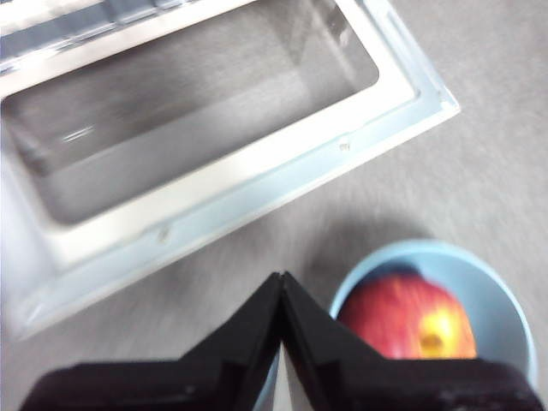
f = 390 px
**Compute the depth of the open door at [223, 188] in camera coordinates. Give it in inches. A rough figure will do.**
9

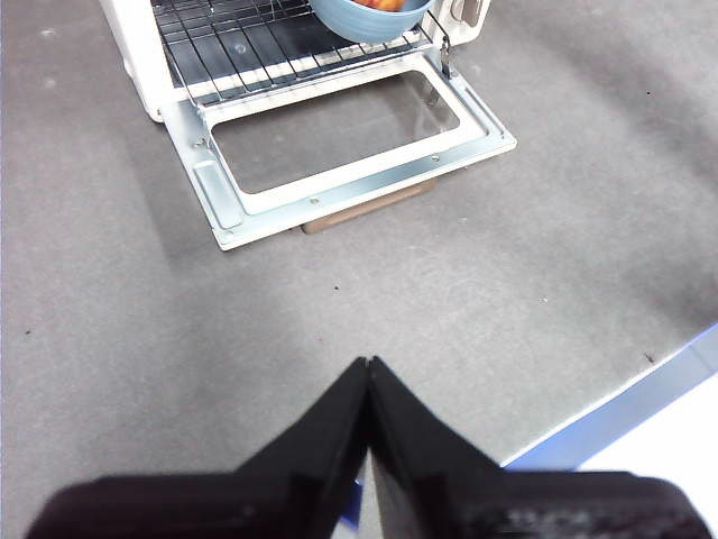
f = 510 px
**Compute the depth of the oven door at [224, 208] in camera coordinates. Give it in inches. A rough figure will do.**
16

